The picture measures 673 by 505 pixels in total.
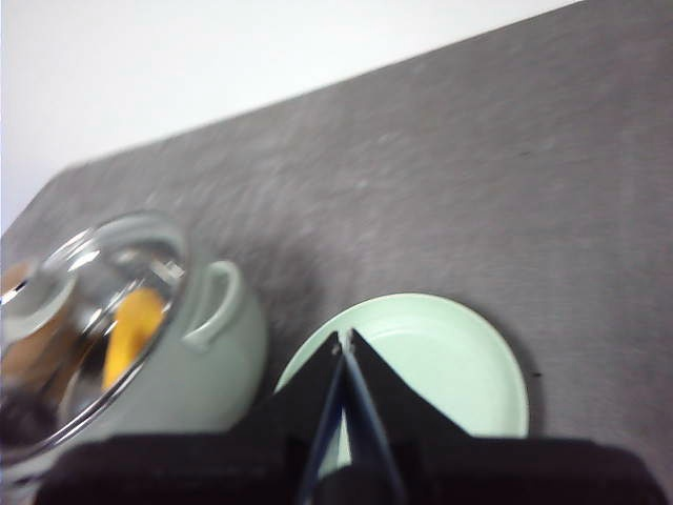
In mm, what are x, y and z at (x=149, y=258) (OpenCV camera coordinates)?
(-195, 7, 475)

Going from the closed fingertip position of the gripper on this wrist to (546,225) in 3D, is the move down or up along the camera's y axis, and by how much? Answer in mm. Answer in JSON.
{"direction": "up", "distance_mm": 48}

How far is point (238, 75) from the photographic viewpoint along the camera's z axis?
820mm

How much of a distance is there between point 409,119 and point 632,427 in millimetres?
441

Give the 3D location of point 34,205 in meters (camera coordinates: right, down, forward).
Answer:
(-0.671, -0.098, 1.029)

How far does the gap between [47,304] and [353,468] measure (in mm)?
360

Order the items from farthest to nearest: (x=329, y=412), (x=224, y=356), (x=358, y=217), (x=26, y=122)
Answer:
(x=26, y=122), (x=358, y=217), (x=224, y=356), (x=329, y=412)

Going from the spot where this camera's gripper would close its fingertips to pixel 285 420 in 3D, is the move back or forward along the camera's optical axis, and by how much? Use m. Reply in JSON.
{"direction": "back", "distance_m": 0.051}

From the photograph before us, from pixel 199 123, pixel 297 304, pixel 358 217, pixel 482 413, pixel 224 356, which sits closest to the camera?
pixel 482 413

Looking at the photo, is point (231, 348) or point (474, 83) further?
point (474, 83)

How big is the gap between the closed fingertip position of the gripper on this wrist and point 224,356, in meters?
0.27

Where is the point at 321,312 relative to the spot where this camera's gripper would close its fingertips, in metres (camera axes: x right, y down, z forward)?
(-0.023, 0.036, 0.337)

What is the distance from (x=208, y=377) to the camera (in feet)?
1.19

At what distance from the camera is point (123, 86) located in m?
0.89

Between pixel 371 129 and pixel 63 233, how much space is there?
60.2 cm

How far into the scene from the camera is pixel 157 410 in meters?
0.34

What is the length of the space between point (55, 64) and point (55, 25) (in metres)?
0.09

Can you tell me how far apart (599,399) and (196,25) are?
29.99 inches

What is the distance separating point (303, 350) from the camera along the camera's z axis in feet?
1.37

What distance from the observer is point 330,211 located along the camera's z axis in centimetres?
57.0

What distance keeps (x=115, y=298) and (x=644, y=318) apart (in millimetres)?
471

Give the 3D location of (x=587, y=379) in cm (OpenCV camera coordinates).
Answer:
(16.6, 8.8, 32.6)

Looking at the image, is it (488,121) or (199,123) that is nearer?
(488,121)

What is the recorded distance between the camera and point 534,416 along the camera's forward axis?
0.33 metres

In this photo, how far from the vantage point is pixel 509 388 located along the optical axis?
1.077ft

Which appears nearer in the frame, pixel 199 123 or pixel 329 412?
pixel 329 412

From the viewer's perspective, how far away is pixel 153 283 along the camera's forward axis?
0.48m
